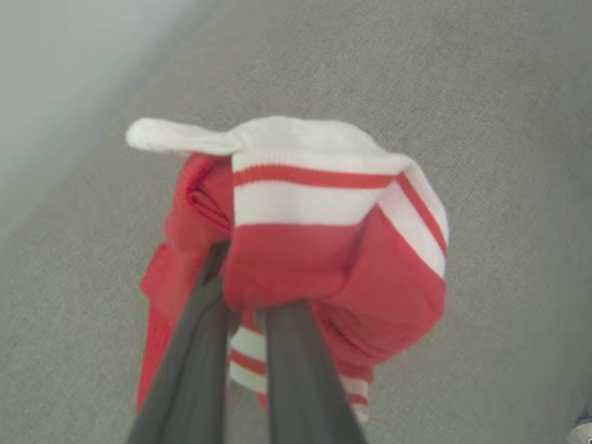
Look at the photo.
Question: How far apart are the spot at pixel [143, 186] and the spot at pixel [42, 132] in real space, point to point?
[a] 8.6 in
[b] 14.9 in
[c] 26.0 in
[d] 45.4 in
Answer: a

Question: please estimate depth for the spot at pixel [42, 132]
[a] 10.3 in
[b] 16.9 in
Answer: b

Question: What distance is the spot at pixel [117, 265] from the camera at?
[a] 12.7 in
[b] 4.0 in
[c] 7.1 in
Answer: a

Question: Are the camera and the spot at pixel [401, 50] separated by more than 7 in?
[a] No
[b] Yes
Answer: b

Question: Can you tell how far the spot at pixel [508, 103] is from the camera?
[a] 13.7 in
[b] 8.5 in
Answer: a

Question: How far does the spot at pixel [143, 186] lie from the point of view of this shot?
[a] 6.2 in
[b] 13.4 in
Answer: b

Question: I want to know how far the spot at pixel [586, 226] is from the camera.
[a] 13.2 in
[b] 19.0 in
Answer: a

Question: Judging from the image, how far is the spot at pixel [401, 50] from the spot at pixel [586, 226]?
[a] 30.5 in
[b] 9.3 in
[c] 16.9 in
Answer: b

